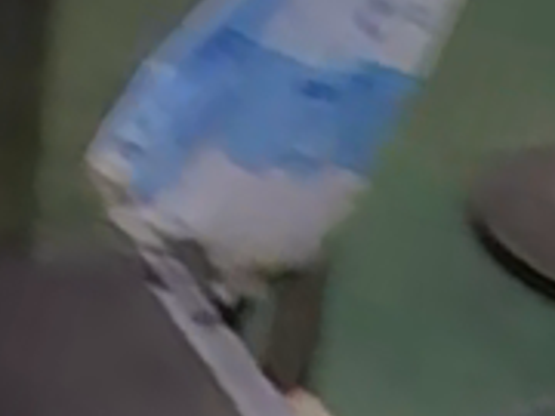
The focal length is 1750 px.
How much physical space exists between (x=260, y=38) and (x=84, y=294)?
17.7 centimetres

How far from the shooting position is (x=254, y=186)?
3.378 ft

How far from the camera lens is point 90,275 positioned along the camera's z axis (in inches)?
39.61

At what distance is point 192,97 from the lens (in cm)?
105.8

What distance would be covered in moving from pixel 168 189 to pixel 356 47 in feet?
0.473

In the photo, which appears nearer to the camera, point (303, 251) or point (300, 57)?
point (300, 57)

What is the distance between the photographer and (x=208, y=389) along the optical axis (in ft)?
3.083

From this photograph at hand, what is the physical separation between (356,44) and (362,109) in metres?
0.045

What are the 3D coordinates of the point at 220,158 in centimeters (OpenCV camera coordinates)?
(-3.4, -2.9, 103.8)

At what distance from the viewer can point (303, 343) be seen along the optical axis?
1.174 metres

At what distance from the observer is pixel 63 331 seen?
3.116 ft

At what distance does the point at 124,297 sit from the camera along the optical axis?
0.995m

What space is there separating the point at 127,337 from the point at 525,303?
1688mm

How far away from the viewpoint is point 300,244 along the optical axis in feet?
3.664

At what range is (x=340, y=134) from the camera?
105.3cm

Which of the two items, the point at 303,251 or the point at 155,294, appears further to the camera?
the point at 303,251

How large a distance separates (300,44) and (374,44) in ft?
0.192

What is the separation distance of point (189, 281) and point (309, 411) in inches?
4.06

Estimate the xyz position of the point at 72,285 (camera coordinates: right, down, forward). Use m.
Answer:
(-0.117, 0.044, 0.998)

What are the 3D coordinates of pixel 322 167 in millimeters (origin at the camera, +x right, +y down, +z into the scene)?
(27, -24, 1068)
